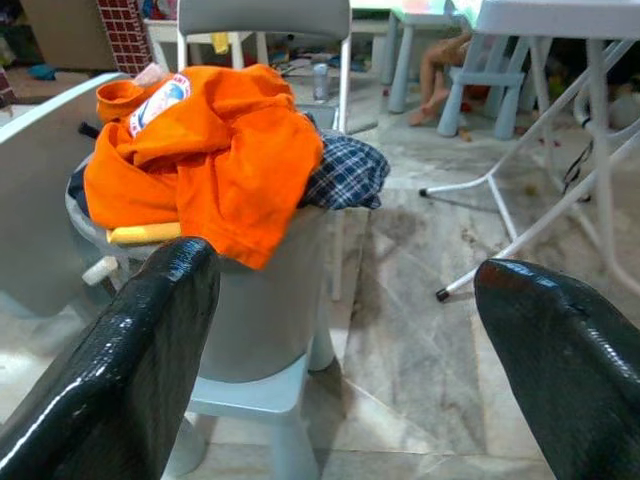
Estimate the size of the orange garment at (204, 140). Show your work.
Physical size ≈ 16.1 cm
Endpoints: (181, 230), (224, 68)
Size in pixels = √((224 - 181)² + (230 - 68)²) = 168 px
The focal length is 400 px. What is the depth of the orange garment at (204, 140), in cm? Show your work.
Depth = focal length · physical size / size in pixels = 400 · 16.1 / 168 = 38.3 cm
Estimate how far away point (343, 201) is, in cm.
41.8
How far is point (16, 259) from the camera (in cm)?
44.3
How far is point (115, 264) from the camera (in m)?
0.403
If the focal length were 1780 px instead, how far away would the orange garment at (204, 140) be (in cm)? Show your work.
Depth = focal length · physical size / size in pixels = 1780 · 16.1 / 168 = 170.6 cm
